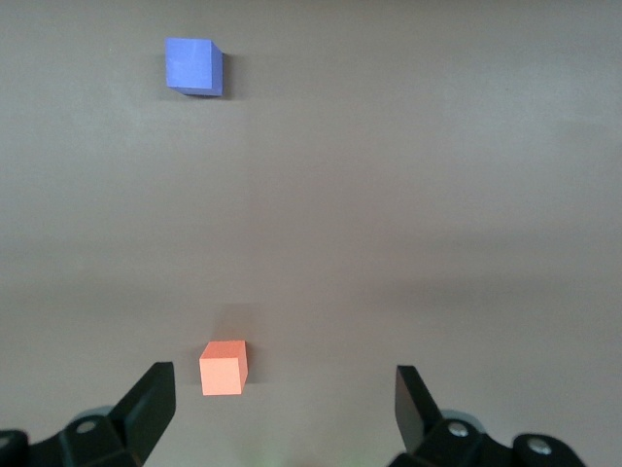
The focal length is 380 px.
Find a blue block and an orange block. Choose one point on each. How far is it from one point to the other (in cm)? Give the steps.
Blue block: at (192, 58), depth ≈ 48.4 cm
Orange block: at (224, 365), depth ≈ 57.7 cm
Offset in the image plane ≈ 42.9 cm
Depth offset = 57.7 - 48.4 = 9.3 cm
Straight-line distance = √(offset in the image plane² + depth offset²) = √(42.9² + 9.3²) = 43.9 cm
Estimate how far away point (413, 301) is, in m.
0.619
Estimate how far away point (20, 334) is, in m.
0.622
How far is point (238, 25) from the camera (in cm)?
53.0
